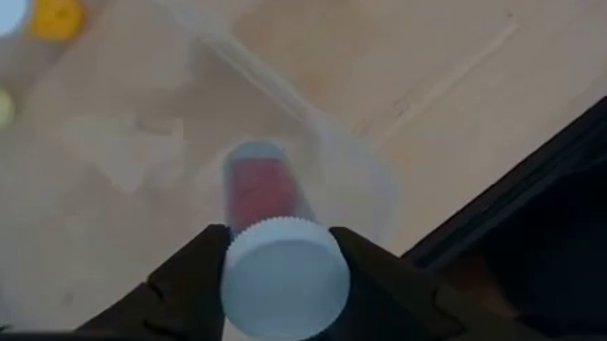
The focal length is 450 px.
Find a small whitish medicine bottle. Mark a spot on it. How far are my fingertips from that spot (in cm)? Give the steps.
Where the fingertips would meet: pixel (283, 250), depth: about 11.0 cm
Small whitish medicine bottle: pixel (285, 283), depth: about 8.3 cm
Forward = object depth - fingertip depth = 8.3 - 11.0 = -2.7 cm
Right of the fingertips: about -0.2 cm
Down from the fingertips: about 0.2 cm
Total distance = sqrt(forward^2 + right^2 + down^2) = sqrt((-2.7)^2 + (-0.2)^2 + 0.2^2) = 2.7 cm
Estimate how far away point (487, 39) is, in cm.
21.9
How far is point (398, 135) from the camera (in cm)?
23.0
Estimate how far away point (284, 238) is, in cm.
8.1
